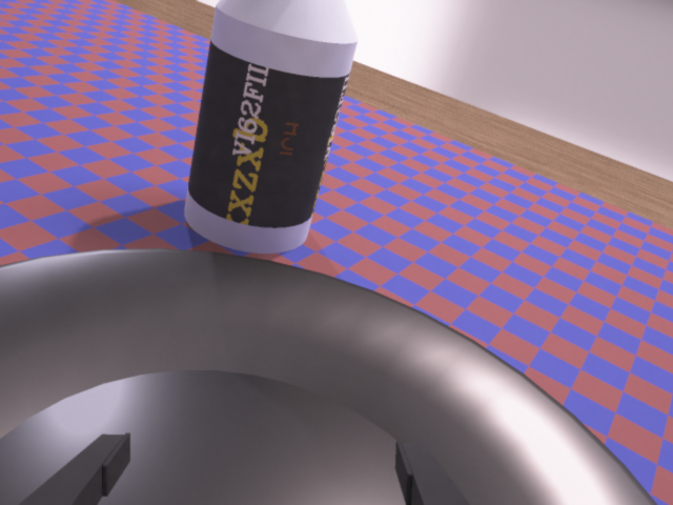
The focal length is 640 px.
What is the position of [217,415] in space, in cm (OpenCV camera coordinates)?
(-4.0, 5.5, 21.5)

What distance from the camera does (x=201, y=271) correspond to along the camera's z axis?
0.262m

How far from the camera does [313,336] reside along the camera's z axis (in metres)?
0.255

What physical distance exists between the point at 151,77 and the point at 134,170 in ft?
0.643

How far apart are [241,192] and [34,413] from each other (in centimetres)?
14.5

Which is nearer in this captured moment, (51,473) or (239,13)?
(51,473)

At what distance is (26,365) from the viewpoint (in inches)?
8.07

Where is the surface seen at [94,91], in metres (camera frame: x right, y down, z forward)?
(-0.181, -0.120, 0.471)

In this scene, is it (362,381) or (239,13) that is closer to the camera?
(362,381)

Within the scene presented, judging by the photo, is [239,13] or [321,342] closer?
[321,342]

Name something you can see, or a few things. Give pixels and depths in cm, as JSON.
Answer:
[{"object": "bottle", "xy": [267, 120], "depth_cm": 29.0}]

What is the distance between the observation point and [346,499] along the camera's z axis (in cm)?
19.8

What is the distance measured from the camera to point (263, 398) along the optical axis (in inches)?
8.96

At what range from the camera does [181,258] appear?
0.865ft

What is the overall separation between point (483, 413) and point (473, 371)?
0.063ft

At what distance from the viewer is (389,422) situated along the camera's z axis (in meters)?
0.232

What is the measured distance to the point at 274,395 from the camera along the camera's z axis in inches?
9.08

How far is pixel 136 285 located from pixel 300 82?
0.114 metres
